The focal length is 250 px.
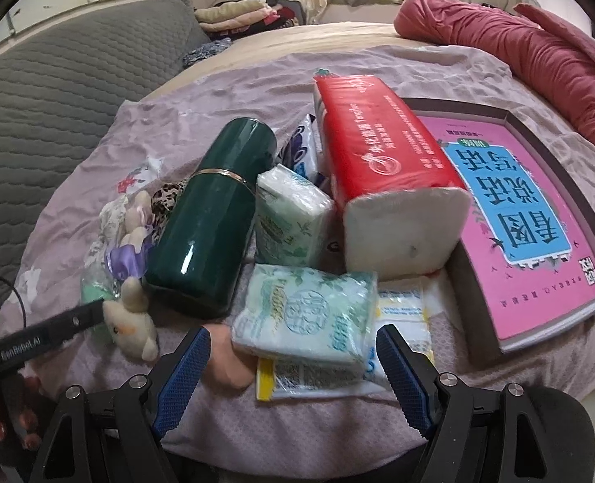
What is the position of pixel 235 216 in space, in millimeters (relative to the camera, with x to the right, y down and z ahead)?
(-46, -19, 184)

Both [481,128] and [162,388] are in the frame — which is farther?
[481,128]

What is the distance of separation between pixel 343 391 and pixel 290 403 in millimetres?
35

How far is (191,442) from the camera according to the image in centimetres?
14.5

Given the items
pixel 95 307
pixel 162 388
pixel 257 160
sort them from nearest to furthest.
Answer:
pixel 162 388
pixel 95 307
pixel 257 160

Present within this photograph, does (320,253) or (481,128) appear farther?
(481,128)

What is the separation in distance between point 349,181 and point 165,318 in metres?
0.173

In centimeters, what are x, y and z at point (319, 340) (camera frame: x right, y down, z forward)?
(1.1, 4.9, 12.0)

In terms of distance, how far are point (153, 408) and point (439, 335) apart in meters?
0.167

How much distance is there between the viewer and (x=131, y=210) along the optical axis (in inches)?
8.04

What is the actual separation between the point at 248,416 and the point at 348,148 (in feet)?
0.607

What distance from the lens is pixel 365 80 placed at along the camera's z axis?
0.657ft

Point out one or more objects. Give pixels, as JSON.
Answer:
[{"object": "pink flat box", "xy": [522, 226]}]

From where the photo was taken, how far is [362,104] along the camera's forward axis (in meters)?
0.169

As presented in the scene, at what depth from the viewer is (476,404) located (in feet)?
0.181

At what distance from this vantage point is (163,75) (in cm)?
88.1

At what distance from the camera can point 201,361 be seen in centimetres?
9.7

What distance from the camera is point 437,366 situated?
132 mm
